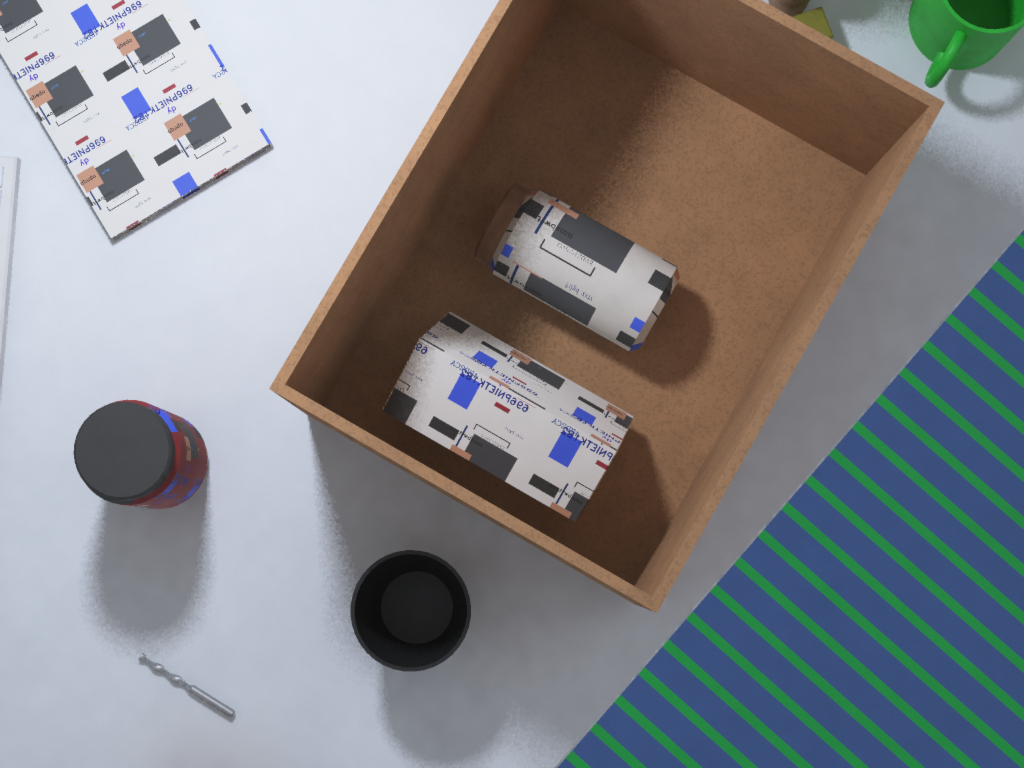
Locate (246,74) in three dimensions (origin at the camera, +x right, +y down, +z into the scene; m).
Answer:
(-0.216, -0.252, 1.424)

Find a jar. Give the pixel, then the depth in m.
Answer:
(576, 265), 1.329 m

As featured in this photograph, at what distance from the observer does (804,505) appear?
6.976 feet

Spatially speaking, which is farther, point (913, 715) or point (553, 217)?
point (913, 715)

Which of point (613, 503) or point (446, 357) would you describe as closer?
point (446, 357)

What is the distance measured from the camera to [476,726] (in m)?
1.372

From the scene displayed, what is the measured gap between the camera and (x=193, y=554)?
138.5 cm

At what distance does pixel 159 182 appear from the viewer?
1403 mm

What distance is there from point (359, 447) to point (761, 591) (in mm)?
861

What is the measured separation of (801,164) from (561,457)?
32.9cm

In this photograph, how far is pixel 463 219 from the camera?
1.409 m

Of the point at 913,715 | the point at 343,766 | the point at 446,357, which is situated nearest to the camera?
the point at 446,357

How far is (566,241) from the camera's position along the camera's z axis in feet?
4.366

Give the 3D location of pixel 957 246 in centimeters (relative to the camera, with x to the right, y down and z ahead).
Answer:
(35.9, -11.1, 140.9)

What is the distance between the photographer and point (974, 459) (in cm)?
213.1

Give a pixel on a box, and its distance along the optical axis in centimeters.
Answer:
(508, 414), 128.7 centimeters

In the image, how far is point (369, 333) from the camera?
4.592ft

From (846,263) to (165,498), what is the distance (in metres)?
0.528

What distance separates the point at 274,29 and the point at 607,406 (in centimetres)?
41.3
